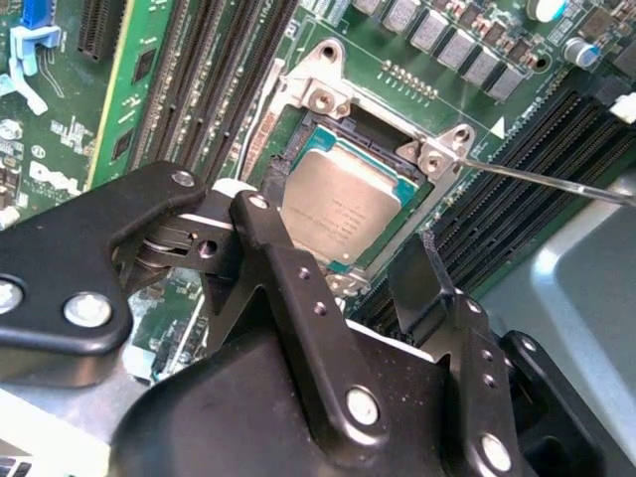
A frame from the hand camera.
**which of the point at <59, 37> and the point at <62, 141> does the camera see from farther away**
I'd go with the point at <62, 141>.

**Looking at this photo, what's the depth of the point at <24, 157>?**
It's about 15.5cm away.

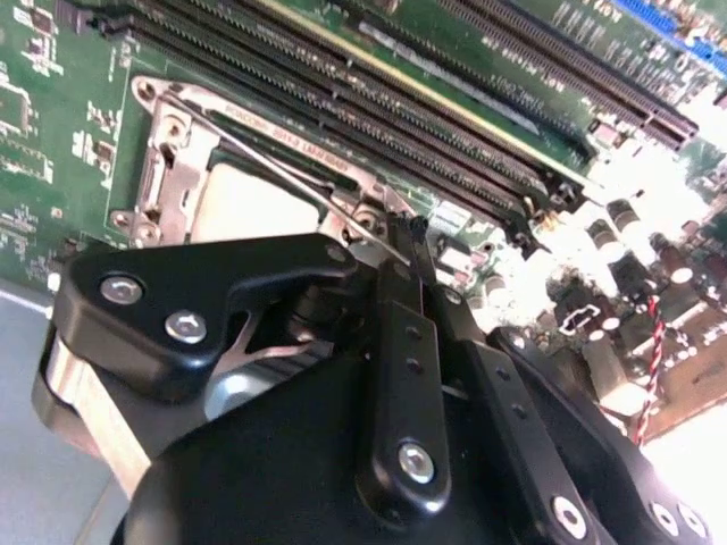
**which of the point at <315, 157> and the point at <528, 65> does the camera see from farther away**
I'd go with the point at <315, 157>.

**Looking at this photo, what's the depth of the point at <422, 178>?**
It's about 14.6cm away.

